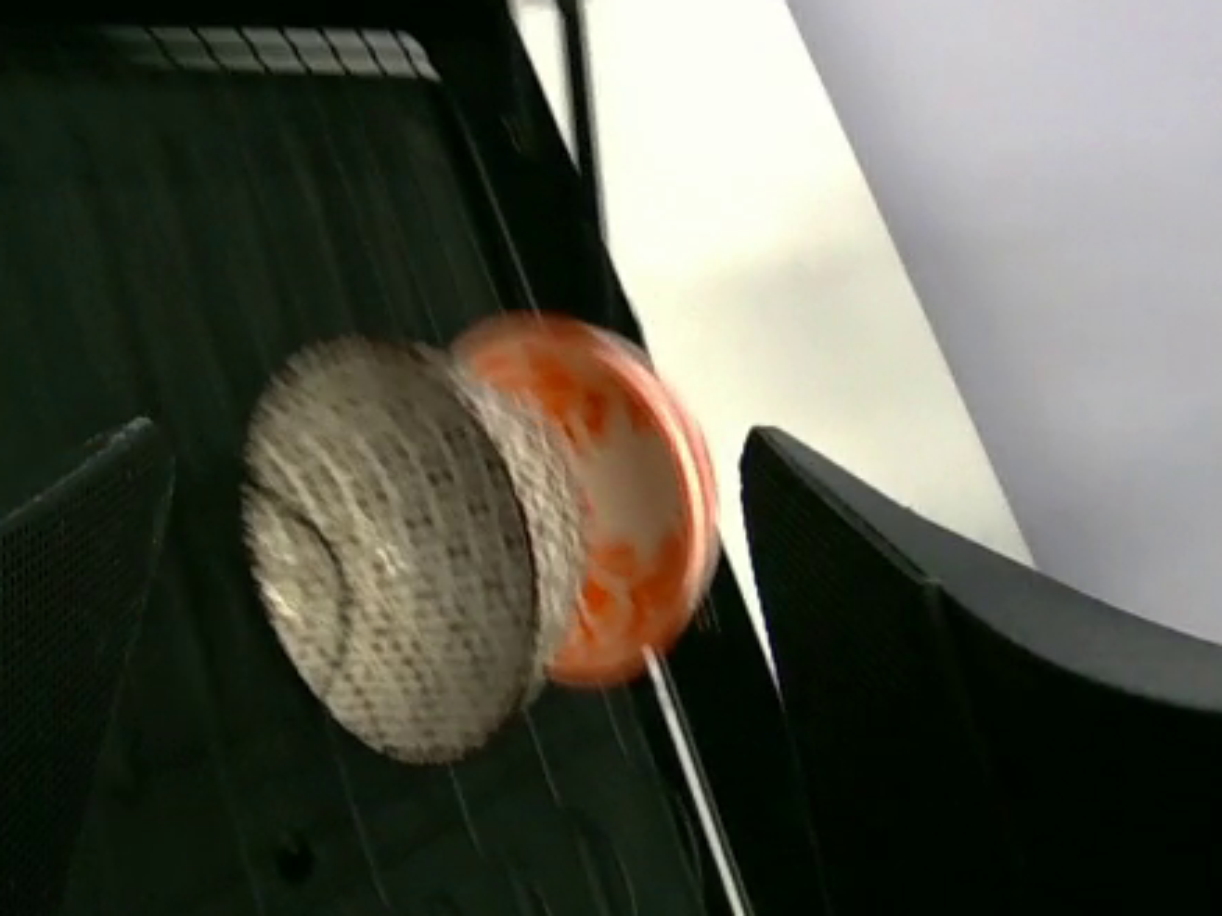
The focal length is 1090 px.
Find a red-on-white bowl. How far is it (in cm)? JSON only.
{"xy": [644, 469], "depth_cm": 32.8}
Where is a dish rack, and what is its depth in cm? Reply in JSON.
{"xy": [73, 70], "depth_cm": 38.0}
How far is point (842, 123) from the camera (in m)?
0.80
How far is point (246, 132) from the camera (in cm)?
41.8
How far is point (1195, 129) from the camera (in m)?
0.63
